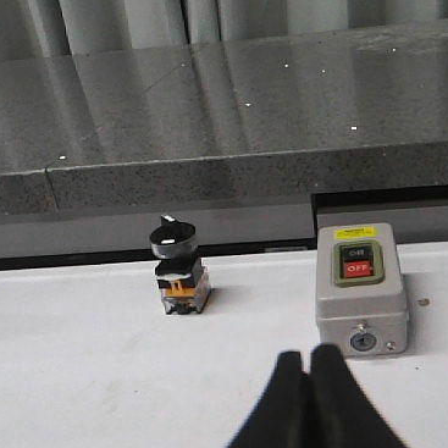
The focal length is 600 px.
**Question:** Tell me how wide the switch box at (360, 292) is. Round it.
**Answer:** 5cm

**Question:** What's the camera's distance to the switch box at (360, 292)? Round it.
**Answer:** 38cm

